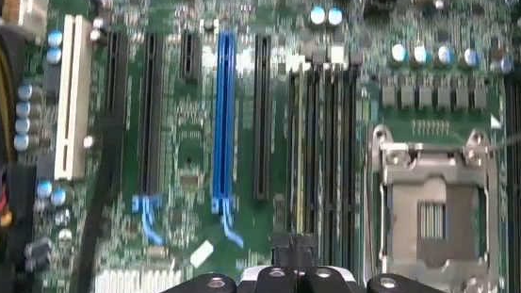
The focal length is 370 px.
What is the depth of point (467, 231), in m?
0.204
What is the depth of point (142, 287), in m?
0.195
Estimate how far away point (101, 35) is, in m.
0.201
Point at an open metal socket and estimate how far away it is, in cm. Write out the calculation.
Position in the image: (433, 217)
Edge pixels: (380, 217), (498, 214)
Apparent span = sqrt((498 - 380)^2 + (217 - 214)^2) = 118 px
Actual span ≈ 6.7 cm
Distance = focal length * actual span / apparent span = 370 * 6.7 / 118 = 21.0 cm
